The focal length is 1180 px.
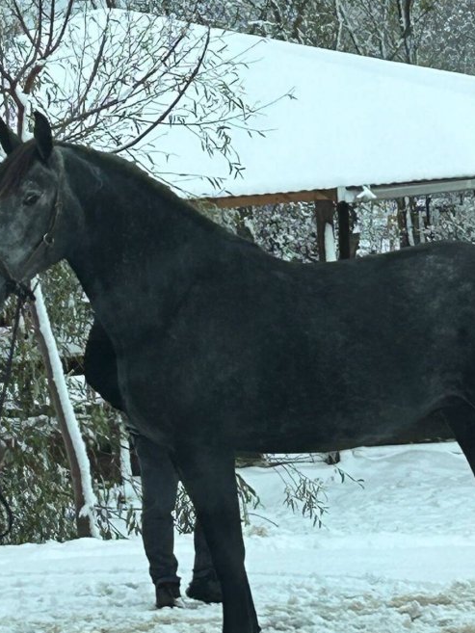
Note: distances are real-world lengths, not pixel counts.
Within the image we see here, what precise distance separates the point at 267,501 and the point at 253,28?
11.1 meters

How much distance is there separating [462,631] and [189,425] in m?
1.61

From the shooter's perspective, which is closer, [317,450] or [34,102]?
[317,450]

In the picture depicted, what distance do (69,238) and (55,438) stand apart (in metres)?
5.43

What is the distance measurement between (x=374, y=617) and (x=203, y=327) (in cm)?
175

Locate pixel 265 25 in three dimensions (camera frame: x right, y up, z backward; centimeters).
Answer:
(47, 492, -1993)

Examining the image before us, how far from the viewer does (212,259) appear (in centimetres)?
479

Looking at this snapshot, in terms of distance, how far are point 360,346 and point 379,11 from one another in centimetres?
1909

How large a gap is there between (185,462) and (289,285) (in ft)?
2.71

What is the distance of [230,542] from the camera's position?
4.72m

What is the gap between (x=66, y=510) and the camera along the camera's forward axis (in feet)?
32.0

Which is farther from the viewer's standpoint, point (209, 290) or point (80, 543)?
point (80, 543)

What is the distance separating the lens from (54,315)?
945 centimetres

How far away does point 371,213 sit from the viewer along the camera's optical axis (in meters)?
18.8

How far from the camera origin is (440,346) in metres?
4.67

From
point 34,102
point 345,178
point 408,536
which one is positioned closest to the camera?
point 408,536

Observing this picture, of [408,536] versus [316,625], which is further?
[408,536]

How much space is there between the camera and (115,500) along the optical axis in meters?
10.6

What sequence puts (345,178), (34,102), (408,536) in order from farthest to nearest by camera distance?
(345,178) → (34,102) → (408,536)

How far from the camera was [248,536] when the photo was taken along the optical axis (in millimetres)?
7896

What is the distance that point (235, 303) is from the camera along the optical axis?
4.73m

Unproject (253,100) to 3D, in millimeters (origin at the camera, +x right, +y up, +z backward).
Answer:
(181, 2373, -12969)

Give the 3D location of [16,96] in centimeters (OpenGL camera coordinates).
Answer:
(-153, 152, -821)
